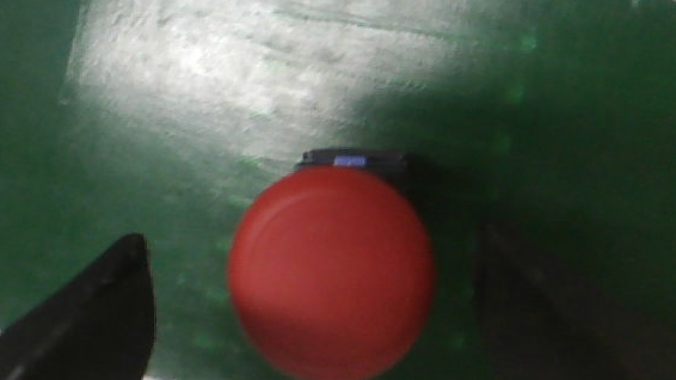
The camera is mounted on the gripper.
The red button sits 0.015 meters from the gripper's fingertips.
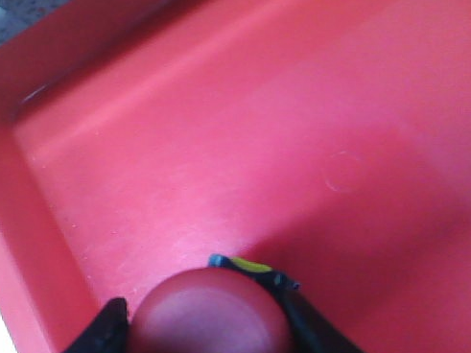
The red tray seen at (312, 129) sits 0.109 meters from the gripper's fingertips.
